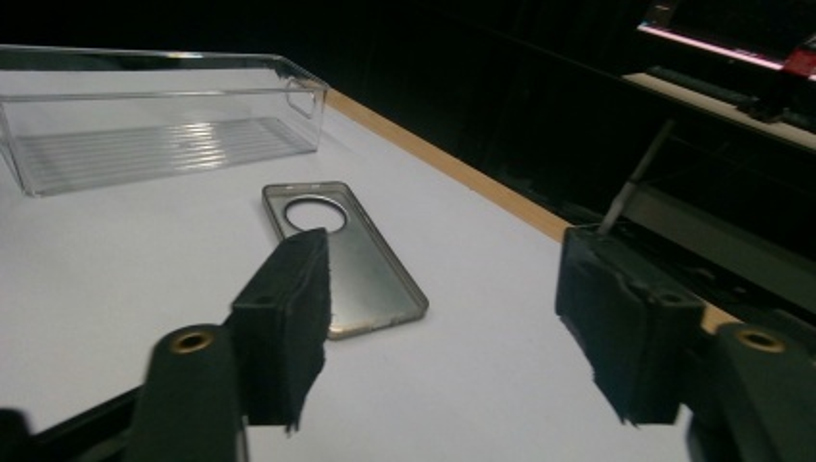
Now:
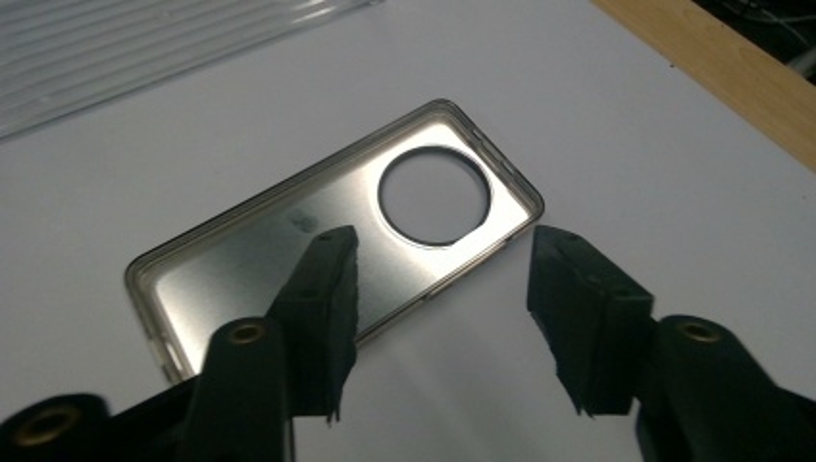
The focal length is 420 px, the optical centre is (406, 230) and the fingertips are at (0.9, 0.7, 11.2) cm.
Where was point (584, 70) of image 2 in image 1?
[431, 190]
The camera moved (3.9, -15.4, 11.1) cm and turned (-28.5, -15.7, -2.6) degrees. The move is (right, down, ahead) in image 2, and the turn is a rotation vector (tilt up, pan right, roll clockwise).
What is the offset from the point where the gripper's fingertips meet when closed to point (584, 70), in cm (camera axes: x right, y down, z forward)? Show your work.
Same point in image 1: (431, 190)
Lens distortion: small
With the camera's turn undone = (431, 190) rotated by (28.5, 15.7, 2.6) degrees = (581, -61)
Disparity in y = -61 - 70 = -131 px
Pixels from centre = -61 - 230 = -291 px
Depth = (focal length * move down - pixels from centre * move ahead) / disparity = (420 * (-15.4) - (-291) * 11.1) / (-131) = (-6468 - (-3230.1)) / (-131) = -3237.9 / (-131) = 24.7 cm
Right of the camera = (x - centre x) * depth / focal length = (584 - 406) * 24.7 / 420 = 10.5 cm
Down from the camera = (y - centre y) * depth / focal length = (70 - 230) * 24.7 / 420 = -9.4 cm
From the fingertips = (right, down, depth) - fingertips = (10.5, -9.4, 24.7) - (0.9, 0.7, 11.2) = (9.6, -10.1, 13.5) cm
Between the fingers? no
